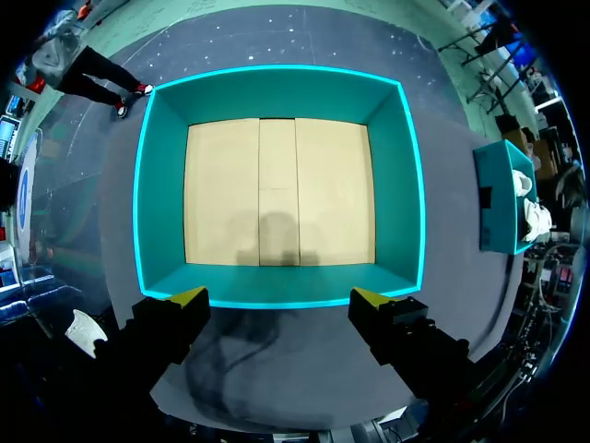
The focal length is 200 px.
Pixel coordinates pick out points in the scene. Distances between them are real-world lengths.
Measured point to point, the point at (211, 371) and the point at (299, 318) are 26.8 cm apart.
The picture puts the point at (211, 371) at a depth of 33.8 cm.
The range from the camera to the point at (289, 246) is 33.2 cm.
Measured from the camera, the point at (317, 119) is 33.0 cm away.
The Euclidean distance from the point at (212, 164) to the point at (434, 241) measures 49.3 cm.
